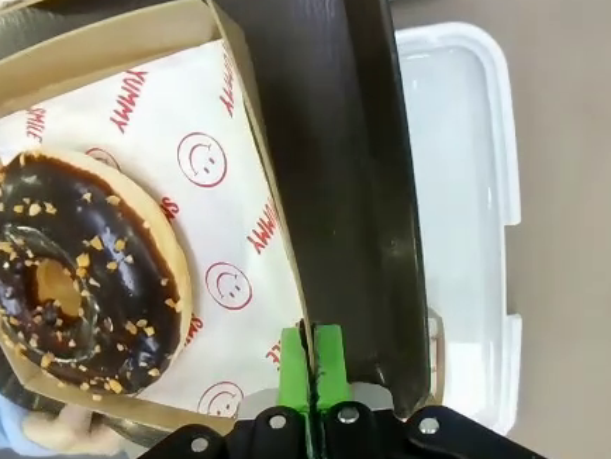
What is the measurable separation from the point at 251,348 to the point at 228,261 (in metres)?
0.033

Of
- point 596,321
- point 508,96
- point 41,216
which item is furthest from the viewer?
point 596,321

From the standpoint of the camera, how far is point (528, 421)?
54.7cm

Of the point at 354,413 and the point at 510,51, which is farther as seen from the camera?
the point at 510,51

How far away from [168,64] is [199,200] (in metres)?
0.044

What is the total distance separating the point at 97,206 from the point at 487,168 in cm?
36.8

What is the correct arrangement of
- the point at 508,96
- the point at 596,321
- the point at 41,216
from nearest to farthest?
the point at 41,216, the point at 508,96, the point at 596,321

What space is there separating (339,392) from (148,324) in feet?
0.211

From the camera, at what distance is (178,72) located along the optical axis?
0.148m

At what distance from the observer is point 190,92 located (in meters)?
0.149

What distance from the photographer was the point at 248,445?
0.099 m

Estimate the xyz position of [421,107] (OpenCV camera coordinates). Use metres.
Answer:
(0.100, -0.103, 0.420)

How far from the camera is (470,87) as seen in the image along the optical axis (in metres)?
0.404

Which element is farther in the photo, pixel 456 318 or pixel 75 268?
pixel 456 318

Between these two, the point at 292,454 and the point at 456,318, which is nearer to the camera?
the point at 292,454

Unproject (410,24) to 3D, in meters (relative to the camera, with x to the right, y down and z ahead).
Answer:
(0.090, -0.171, 0.400)

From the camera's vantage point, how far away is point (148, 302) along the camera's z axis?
0.480 ft

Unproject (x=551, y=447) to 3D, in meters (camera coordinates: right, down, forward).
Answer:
(0.317, 0.277, 0.561)

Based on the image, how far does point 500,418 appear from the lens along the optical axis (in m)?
0.520

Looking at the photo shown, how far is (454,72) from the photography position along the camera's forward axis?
400mm

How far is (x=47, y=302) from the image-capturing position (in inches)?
6.19

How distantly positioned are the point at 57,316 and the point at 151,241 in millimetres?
48

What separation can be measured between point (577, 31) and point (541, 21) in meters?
0.036
